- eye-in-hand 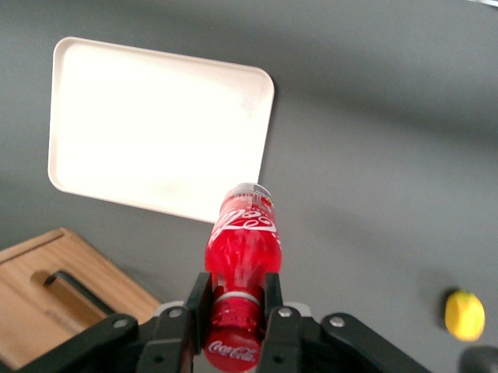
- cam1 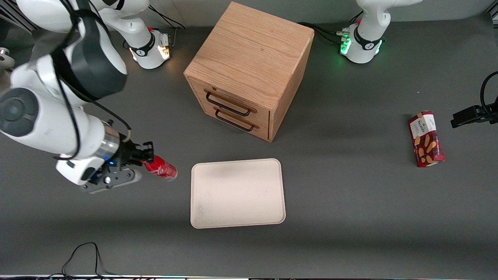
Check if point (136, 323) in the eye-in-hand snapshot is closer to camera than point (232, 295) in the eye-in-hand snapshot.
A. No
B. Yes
B. Yes
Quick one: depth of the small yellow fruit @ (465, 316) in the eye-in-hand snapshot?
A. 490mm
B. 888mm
A. 490mm
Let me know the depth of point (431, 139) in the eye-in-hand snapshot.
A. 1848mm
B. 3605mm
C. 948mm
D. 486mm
D. 486mm
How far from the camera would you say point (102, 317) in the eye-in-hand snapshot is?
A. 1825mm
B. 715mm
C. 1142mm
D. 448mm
D. 448mm
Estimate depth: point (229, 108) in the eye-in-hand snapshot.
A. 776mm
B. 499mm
B. 499mm
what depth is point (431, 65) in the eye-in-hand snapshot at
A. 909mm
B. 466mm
B. 466mm
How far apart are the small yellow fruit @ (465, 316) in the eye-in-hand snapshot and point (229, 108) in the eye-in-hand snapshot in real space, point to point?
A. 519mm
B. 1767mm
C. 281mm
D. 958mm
A. 519mm
